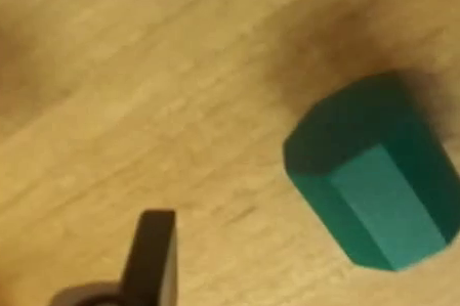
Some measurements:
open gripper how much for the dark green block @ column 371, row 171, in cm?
Approximately 3.7 cm.
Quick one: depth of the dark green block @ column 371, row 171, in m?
Looks like 0.185 m.
